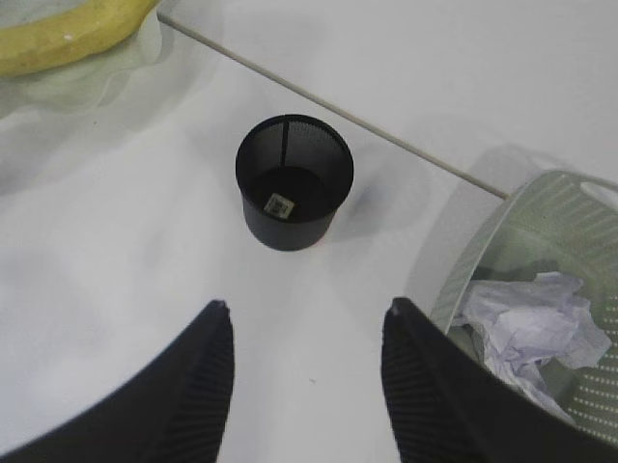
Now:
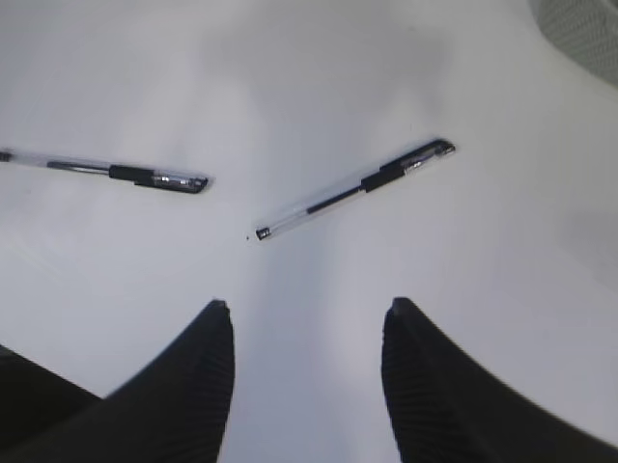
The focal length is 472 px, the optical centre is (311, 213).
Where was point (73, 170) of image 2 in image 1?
out of view
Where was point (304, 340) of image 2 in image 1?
out of view
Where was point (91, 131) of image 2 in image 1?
out of view
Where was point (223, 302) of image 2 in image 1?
on the gripper
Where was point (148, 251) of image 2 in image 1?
out of view
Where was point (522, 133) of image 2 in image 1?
out of view
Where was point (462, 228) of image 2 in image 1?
out of view
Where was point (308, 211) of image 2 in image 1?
out of view
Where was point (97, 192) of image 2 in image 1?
out of view
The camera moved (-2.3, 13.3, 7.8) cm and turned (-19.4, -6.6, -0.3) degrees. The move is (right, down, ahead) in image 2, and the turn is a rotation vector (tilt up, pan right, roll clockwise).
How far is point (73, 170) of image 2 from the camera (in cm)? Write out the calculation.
In image 1: out of view, so can't triangulate
Depth: about 34.1 cm
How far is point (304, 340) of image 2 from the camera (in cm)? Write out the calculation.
In image 1: out of view, so can't triangulate
Depth: about 34.3 cm
